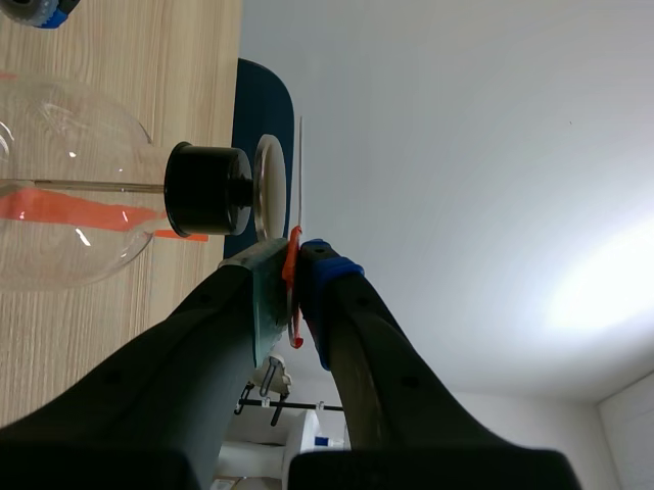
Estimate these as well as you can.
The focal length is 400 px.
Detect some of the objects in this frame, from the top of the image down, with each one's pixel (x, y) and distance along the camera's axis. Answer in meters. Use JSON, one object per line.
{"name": "dark blue chair", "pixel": [264, 105], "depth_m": 0.603}
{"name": "black round knob", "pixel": [208, 190], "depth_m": 0.151}
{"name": "clear glass jar", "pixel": [82, 196], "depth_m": 0.142}
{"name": "orange strip", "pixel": [30, 204], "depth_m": 0.139}

